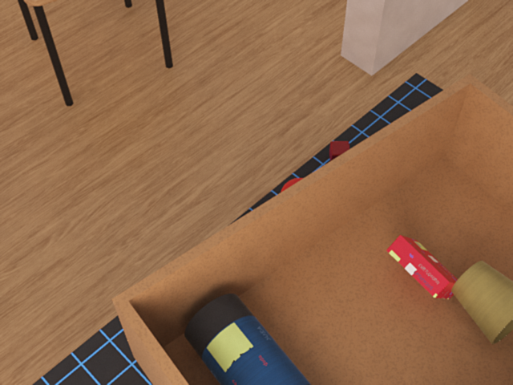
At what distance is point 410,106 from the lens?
1.218m

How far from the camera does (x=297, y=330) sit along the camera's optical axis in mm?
972

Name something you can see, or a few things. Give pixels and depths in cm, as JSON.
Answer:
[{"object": "cup", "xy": [486, 300], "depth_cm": 91.7}]

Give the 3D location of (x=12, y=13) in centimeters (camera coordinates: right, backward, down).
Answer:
(-94.4, -272.2, -69.3)

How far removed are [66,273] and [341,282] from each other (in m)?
1.240

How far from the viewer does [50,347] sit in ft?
6.283

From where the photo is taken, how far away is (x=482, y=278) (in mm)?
932

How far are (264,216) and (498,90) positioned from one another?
5.978ft

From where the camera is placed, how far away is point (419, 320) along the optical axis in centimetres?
97.9

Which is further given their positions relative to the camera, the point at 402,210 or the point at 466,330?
the point at 402,210

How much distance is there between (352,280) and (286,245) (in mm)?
112

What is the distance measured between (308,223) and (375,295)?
0.143 meters

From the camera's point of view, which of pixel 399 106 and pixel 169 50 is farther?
pixel 169 50

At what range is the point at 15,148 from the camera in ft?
7.629

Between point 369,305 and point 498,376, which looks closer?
point 498,376

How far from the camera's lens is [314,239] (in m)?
1.038

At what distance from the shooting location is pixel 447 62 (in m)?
2.544

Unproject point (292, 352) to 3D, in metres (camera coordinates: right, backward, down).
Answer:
(0.049, -0.953, 0.216)
